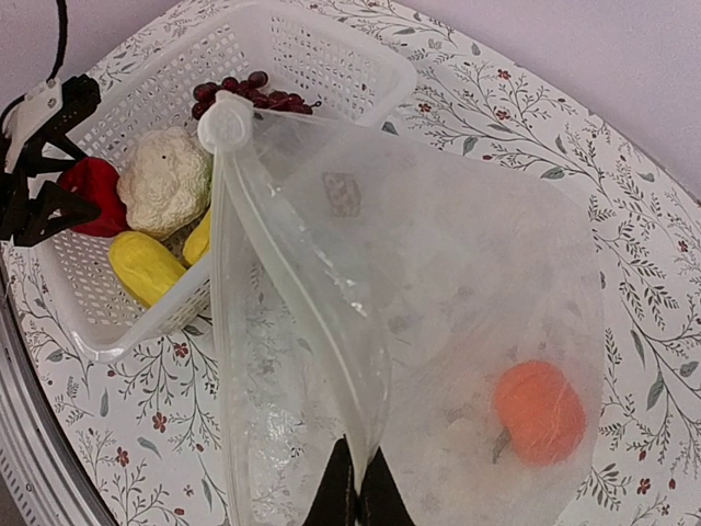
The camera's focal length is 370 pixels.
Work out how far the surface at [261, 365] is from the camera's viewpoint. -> That's 0.304m.
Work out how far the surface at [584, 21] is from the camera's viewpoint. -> That's 0.305m.
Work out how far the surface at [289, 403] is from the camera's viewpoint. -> That's 0.291m.
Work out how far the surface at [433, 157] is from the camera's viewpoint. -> That's 0.354m.
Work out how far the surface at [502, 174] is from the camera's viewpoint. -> That's 0.348m.
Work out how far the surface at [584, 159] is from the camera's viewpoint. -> That's 0.350m.
